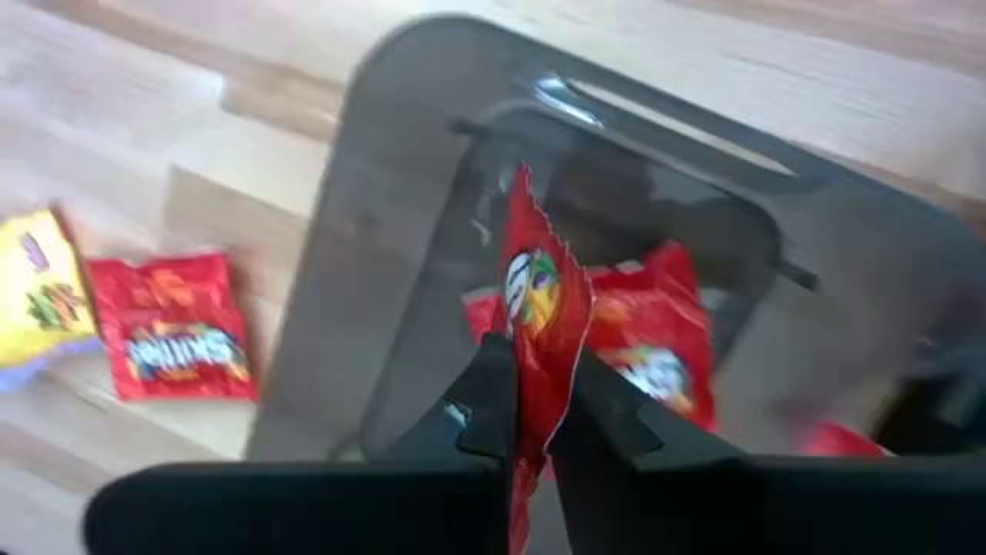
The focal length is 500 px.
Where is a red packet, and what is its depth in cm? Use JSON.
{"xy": [170, 315], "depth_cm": 22.7}
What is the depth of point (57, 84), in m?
0.22
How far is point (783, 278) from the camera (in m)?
0.17
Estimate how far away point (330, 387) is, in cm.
22.7
